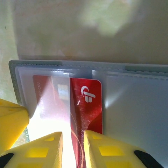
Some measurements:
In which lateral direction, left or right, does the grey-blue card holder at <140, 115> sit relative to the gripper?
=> right
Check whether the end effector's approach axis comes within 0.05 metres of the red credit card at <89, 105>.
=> yes
